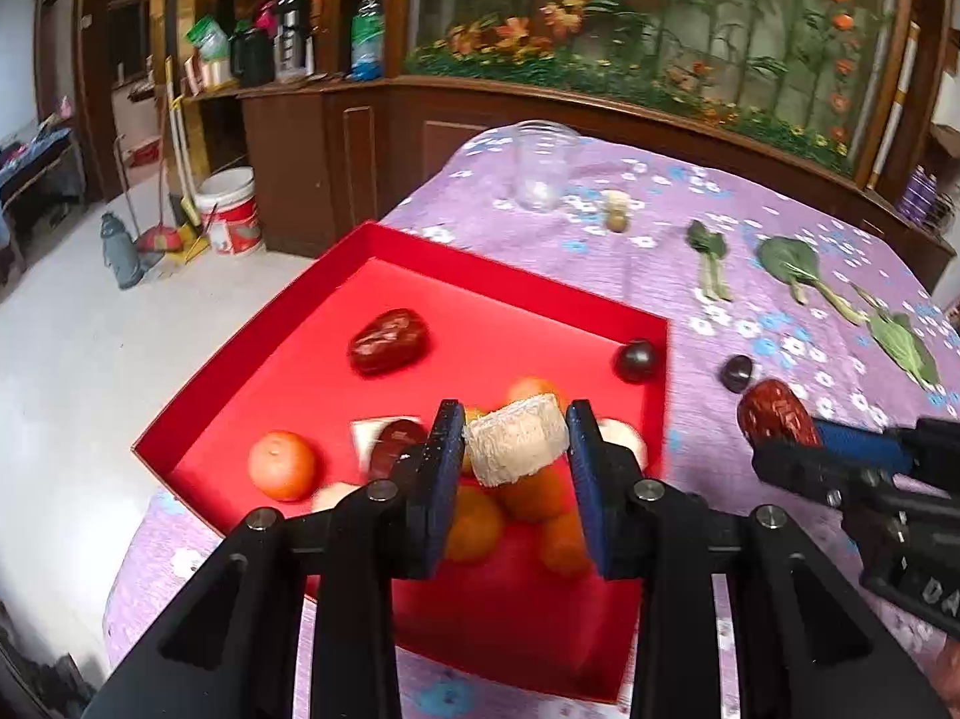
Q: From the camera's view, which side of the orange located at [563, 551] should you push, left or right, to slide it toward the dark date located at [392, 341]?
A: right
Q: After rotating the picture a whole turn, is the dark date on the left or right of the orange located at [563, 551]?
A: left
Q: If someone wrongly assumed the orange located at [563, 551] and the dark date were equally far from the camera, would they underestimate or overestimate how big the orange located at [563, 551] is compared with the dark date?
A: overestimate
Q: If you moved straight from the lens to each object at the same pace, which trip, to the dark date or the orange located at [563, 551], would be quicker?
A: the orange
